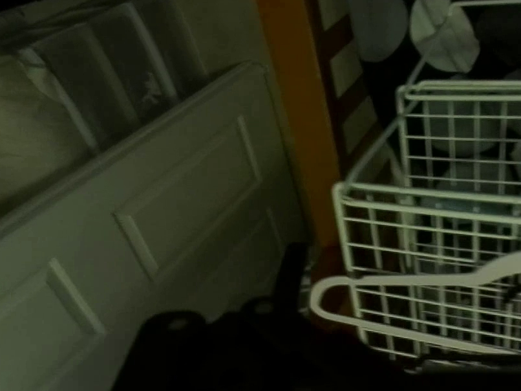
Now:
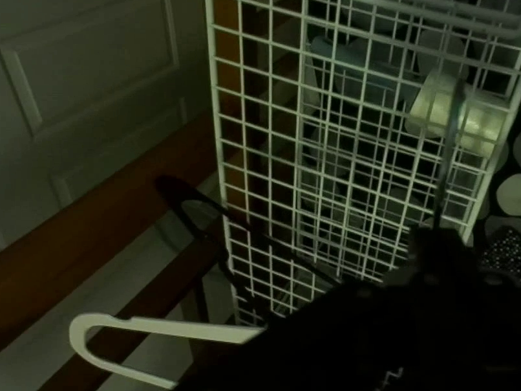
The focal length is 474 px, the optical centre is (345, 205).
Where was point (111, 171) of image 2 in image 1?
[220, 293]
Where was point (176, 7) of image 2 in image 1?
[250, 130]
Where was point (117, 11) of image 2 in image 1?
[203, 151]
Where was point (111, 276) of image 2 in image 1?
out of view
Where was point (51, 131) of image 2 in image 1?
[166, 273]
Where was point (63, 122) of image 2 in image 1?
[174, 262]
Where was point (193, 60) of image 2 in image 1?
[272, 171]
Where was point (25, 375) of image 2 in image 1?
out of view
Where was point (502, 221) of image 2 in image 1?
out of view
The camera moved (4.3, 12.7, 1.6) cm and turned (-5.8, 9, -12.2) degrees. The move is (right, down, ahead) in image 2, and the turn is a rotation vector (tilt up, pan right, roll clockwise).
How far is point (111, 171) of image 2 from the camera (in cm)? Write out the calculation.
In image 1: (220, 293)
Lens distortion: small
Without the rotation = (220, 293) rotated by (5.8, -9, 12.2) degrees = (127, 210)
Shift in y = 210 - 171 = 39 px
Pixels from centre = 210 - 205 = 5 px
Depth = (focal length * move down - pixels from centre * move ahead) / shift = (474 * 12.7 - 5 * 1.6) / 39 = (6019.8 - 8) / 39 = 6011.8 / 39 = 154.1 cm
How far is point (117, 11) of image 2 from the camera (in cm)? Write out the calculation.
In image 1: (203, 151)
Lens distortion: small
Without the rotation = (203, 151) rotated by (5.8, -9, 12.2) degrees = (135, 57)
Shift in y = 57 - 11 = 46 px
Pixels from centre = 57 - 205 = -148 px
Depth = (focal length * move down - pixels from centre * move ahead) / shift = (474 * 12.7 - (-148) * 1.6) / 46 = (6019.8 - (-236.8)) / 46 = 6256.6 / 46 = 136.0 cm
